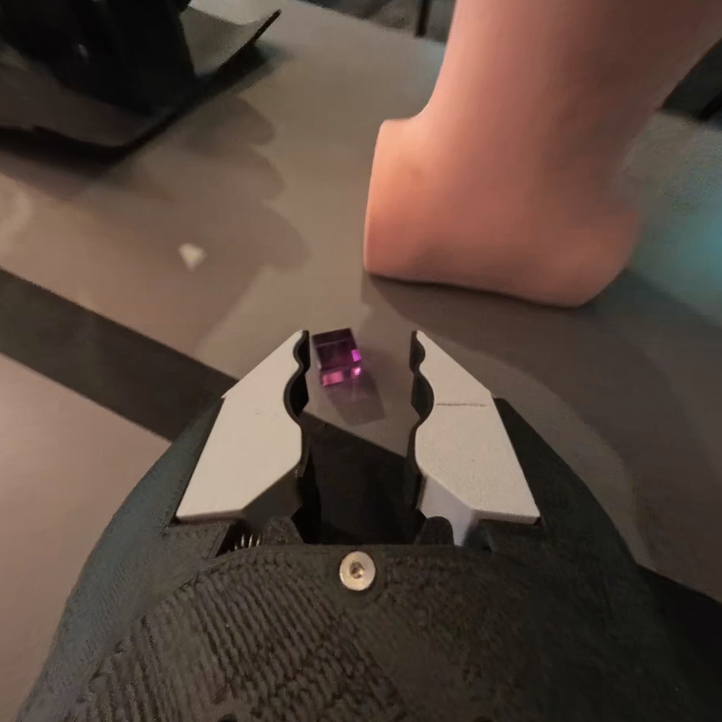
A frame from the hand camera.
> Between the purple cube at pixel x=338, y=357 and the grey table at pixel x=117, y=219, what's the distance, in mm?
I get 216 mm.
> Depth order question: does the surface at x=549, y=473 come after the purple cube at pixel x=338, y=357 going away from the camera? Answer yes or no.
no
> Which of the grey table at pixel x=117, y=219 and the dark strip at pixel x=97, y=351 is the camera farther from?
I'd go with the grey table.
